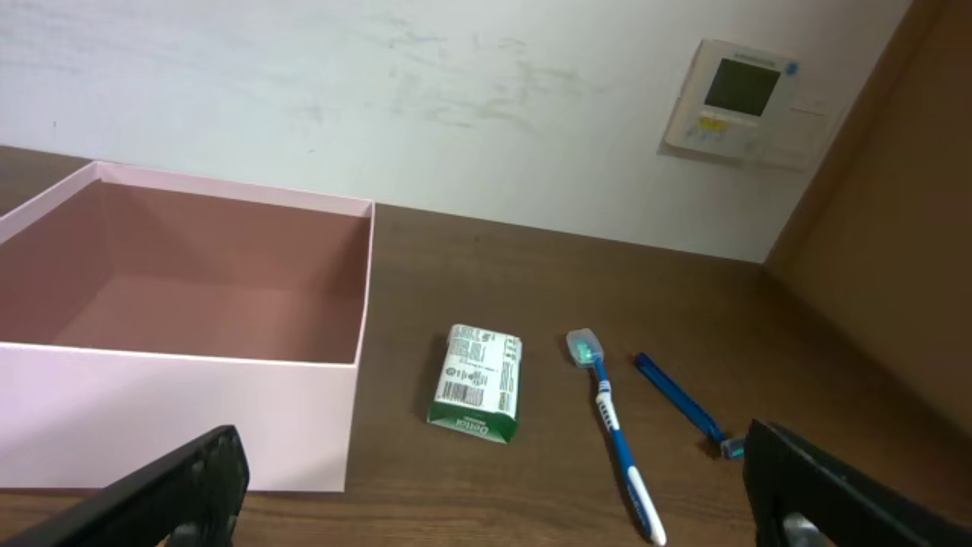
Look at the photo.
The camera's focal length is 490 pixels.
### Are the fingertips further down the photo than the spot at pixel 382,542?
no

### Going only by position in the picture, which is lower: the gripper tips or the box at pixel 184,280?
the gripper tips

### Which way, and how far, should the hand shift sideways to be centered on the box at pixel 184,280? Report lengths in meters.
0.242 meters to the left

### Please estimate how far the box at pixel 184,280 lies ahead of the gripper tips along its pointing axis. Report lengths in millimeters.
283 millimeters

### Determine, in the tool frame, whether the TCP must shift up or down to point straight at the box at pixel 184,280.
down

